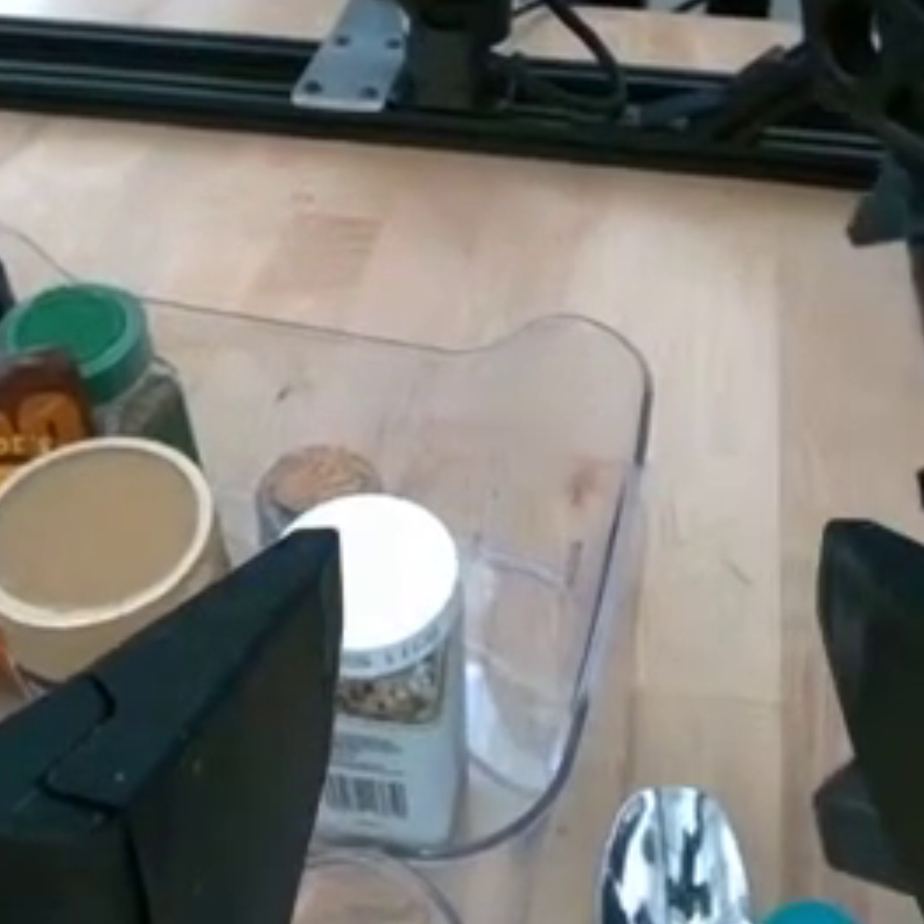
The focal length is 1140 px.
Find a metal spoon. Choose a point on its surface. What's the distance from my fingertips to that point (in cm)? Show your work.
Where the fingertips would meet: pixel (573, 561), depth ≈ 11.0 cm
Metal spoon: pixel (673, 876), depth ≈ 30.2 cm
Forward = object depth − fingertip depth = 30.2 − 11.0 = 19.2 cm
Right of the fingertips ≈ 4.5 cm
Down from the fingertips ≈ 11.9 cm
Straight-line distance = √(forward² + right² + down²) = √(19.2² + 4.5² + 11.9²) = 23.0 cm
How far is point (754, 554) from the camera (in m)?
0.40
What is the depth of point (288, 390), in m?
0.47
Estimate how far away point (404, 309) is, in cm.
50.2
